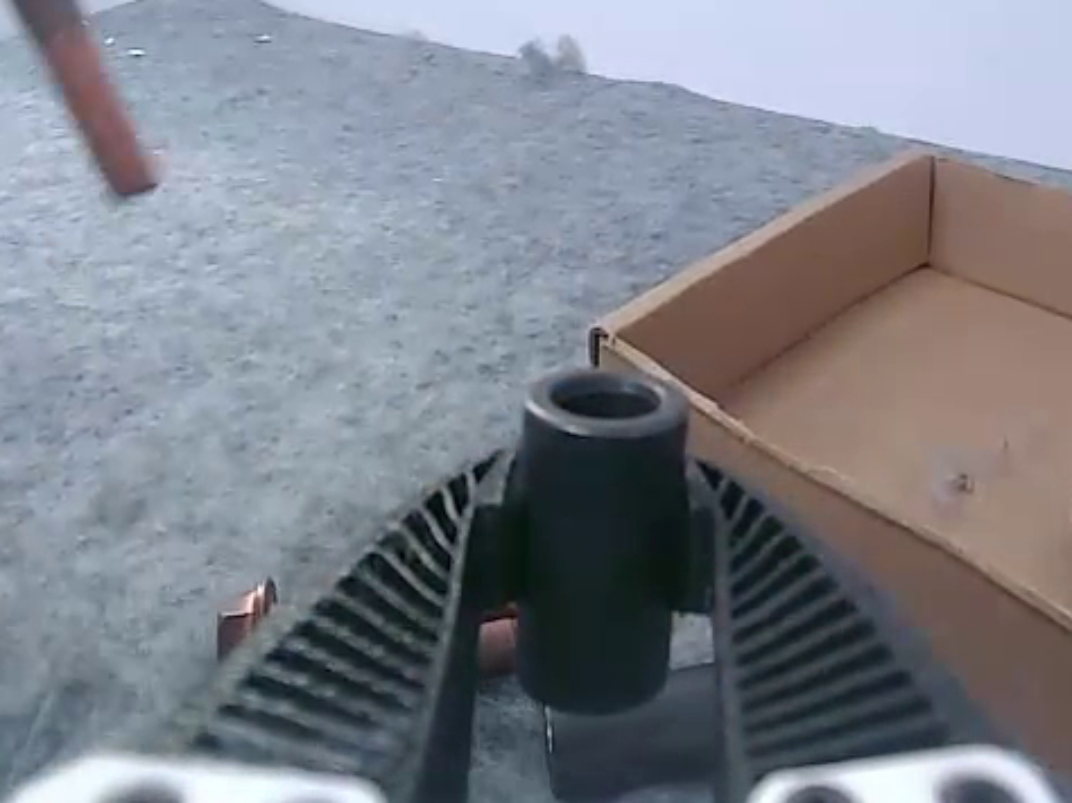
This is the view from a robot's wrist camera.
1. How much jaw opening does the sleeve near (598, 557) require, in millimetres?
20 millimetres.
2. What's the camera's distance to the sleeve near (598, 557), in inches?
4.3 inches.
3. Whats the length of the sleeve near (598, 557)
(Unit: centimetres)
3.8 centimetres.
